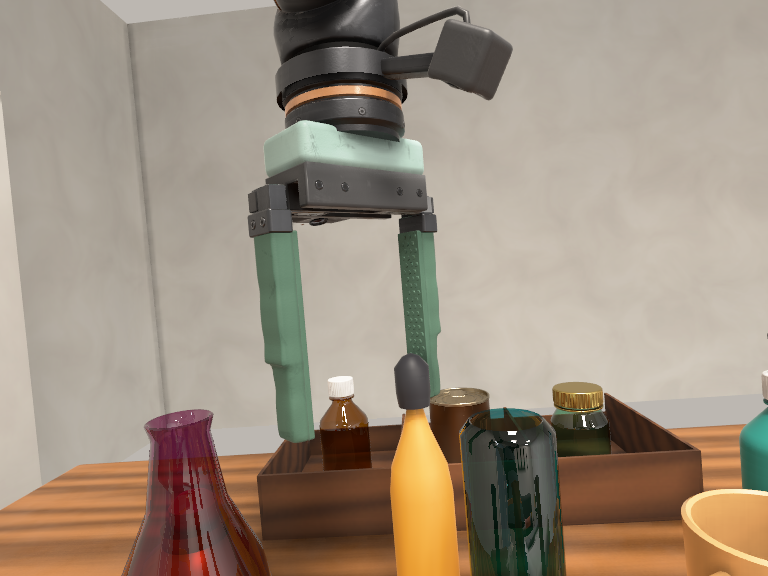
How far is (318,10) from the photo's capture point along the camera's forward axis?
23.0 cm

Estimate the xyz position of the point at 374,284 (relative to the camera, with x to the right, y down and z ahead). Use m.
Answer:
(-0.065, -0.024, 3.181)

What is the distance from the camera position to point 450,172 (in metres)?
3.127

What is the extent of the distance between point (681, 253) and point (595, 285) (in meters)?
0.584

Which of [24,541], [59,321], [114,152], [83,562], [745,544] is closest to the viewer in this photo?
[745,544]

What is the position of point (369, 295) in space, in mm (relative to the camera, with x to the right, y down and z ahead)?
(-99, 51, 3185)

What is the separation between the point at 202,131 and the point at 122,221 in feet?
2.657

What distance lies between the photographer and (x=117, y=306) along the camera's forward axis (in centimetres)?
286.9

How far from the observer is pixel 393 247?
3165 mm

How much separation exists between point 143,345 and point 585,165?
3.154 m

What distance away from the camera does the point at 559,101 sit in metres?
3.070

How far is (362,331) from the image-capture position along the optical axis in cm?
319.6

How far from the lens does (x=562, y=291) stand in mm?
3108

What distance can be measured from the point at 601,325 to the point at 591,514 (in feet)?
9.864

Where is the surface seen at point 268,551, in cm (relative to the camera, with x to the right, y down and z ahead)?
(-9.3, 21.3, 37.8)

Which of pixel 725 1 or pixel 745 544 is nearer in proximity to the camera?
pixel 745 544

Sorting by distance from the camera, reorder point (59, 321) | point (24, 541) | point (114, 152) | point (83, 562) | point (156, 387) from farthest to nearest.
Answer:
point (156, 387) > point (114, 152) > point (59, 321) > point (24, 541) > point (83, 562)

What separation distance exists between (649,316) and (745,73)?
166.4 centimetres

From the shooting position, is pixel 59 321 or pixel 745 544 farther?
pixel 59 321

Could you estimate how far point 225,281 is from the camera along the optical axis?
3242 millimetres

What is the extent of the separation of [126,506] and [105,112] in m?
3.126

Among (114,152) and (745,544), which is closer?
(745,544)

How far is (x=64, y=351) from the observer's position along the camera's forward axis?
7.905ft
